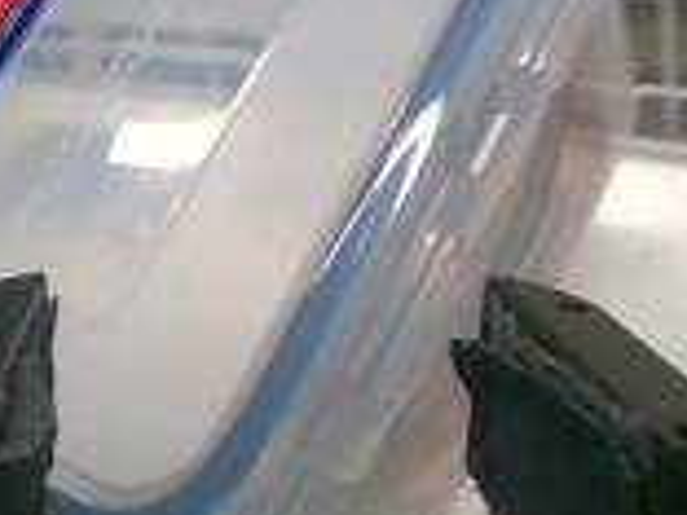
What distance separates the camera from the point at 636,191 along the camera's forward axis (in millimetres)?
507

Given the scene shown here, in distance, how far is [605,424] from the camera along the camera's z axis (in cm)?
8.2

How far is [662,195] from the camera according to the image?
0.502 meters

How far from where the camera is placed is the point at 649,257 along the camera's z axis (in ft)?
1.556

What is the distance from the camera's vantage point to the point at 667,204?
1.633 ft

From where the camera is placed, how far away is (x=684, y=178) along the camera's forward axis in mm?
506

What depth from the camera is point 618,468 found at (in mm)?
79

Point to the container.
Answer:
[178,103]
